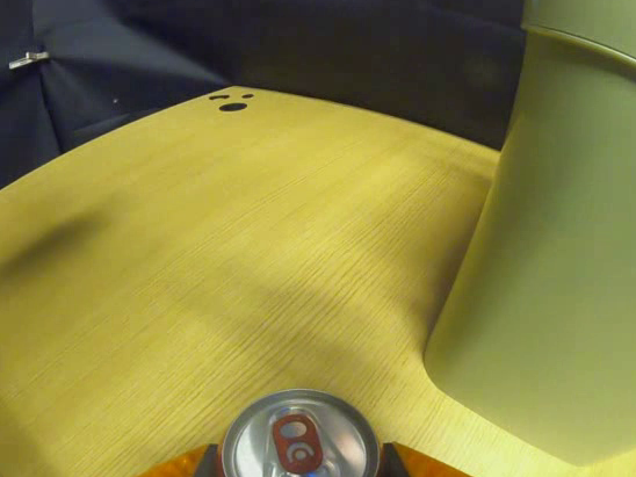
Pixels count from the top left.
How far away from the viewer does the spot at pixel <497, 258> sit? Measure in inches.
Looks like 5.8 in.

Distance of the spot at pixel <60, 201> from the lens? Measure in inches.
Roughly 16.2 in.

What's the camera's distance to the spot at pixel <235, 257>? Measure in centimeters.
Looks like 32.0 cm.

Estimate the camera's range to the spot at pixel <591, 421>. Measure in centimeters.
Depth: 13.6 cm.

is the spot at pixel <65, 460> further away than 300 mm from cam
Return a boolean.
False

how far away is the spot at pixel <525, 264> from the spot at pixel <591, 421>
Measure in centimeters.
I'd say 11.5 cm.

